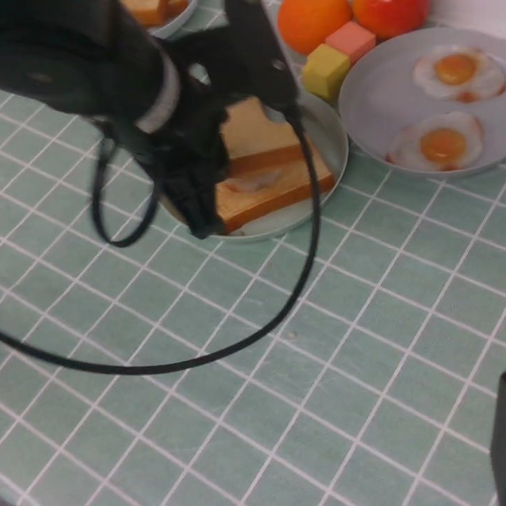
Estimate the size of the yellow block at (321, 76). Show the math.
Real size ≈ 4.6 cm
Opposite edges: (313, 93), (335, 49)
Size in pixels = √((335 - 313)² + (93 - 49)²) = 49 px
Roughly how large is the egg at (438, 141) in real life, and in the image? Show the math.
Real size ≈ 7.8 cm
Opposite edges: (393, 141), (482, 141)
Size in pixels = 482 - 393 = 89 px
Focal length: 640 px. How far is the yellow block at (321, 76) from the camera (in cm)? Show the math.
Depth = focal length × real size / size in pixels = 640 × 4.6 / 49 = 60.1 cm
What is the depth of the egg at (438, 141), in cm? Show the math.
Depth = focal length × real size / size in pixels = 640 × 7.8 / 89 = 56.1 cm
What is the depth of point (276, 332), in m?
0.519
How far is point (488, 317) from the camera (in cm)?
49.2
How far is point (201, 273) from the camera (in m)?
0.564
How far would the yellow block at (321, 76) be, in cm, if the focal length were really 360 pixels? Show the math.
Depth = focal length × real size / size in pixels = 360 × 4.6 / 49 = 33.8 cm
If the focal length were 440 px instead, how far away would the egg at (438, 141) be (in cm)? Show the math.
Depth = focal length × real size / size in pixels = 440 × 7.8 / 89 = 38.6 cm
